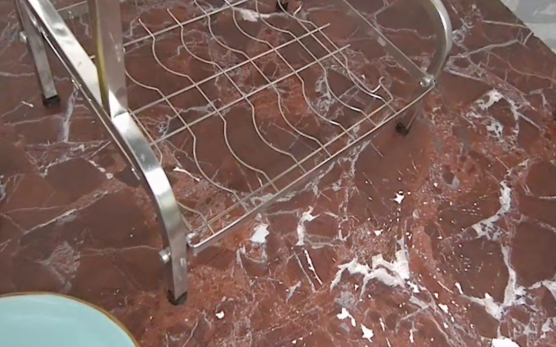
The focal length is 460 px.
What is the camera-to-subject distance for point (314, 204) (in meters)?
0.465

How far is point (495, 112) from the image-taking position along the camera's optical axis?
59.4 centimetres

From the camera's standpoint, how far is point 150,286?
15.51 inches

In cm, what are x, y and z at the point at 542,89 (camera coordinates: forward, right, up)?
(64.1, 37.8, 11.4)

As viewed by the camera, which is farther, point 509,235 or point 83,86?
point 509,235

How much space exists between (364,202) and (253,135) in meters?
0.134

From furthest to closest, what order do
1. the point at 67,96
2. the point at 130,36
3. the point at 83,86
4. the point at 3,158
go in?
the point at 130,36, the point at 67,96, the point at 3,158, the point at 83,86

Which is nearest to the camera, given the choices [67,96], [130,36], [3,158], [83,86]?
[83,86]

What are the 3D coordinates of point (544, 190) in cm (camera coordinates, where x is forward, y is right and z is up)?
(53.7, 31.5, -1.7)

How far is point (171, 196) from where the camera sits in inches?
11.31

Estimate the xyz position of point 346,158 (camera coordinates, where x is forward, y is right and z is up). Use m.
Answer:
(0.505, 0.076, 0.017)

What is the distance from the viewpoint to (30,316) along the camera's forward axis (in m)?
0.347

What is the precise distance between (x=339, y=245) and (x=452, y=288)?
11.4 cm

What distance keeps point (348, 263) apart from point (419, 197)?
116mm

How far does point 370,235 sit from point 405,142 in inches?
5.21

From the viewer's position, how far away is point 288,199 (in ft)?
1.520

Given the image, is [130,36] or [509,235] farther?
[130,36]

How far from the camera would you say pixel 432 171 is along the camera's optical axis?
0.517 meters

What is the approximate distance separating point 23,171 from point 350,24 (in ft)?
1.418

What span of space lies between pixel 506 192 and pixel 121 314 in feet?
1.376

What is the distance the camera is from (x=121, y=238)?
1.345ft

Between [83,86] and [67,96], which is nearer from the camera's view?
[83,86]

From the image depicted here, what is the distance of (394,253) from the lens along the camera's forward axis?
17.76 inches
